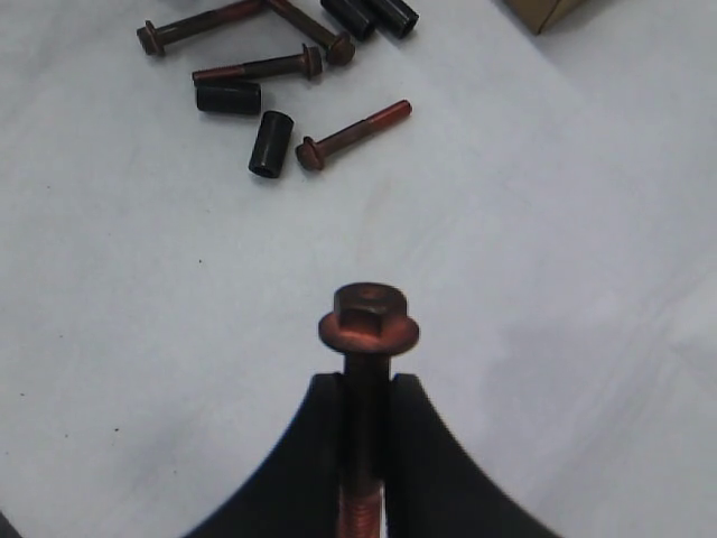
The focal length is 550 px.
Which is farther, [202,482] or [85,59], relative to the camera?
[85,59]

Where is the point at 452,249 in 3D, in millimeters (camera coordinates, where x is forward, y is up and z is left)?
(309, -1, -49)

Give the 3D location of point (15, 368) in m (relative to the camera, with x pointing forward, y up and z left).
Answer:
(0.277, -0.061, 0.174)

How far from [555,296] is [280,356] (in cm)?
15.3

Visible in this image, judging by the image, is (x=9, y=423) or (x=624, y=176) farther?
(x=624, y=176)

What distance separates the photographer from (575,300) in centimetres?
30.6

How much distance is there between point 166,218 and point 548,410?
228 millimetres

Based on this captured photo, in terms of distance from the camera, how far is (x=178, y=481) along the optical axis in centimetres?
27.0

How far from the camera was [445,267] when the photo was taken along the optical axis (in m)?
0.31

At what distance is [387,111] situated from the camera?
32.0cm

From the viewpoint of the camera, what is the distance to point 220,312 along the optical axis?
29.1 cm

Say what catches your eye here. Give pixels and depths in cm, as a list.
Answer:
- rusty bolt (369, 325): 10.0 cm

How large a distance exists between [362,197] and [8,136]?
197 mm

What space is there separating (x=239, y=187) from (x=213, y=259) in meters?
0.04

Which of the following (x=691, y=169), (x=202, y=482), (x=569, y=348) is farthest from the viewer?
(x=691, y=169)

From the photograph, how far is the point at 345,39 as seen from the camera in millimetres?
319

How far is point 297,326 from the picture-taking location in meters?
0.29

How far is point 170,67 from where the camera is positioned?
32.2 centimetres
